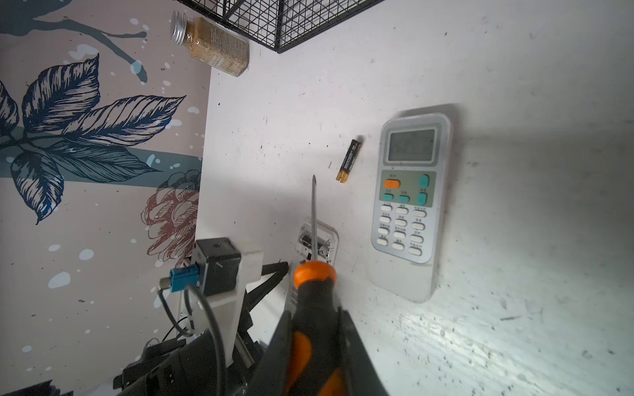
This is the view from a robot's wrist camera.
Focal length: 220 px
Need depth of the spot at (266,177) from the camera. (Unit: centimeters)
34.9 cm

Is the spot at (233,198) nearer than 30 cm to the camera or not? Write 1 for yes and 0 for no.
0

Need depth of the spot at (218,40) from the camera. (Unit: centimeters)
36.6 cm

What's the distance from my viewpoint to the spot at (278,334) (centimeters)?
7.7 cm

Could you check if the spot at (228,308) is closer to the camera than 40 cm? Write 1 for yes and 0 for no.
1

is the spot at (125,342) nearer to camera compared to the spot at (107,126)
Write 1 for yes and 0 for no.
0

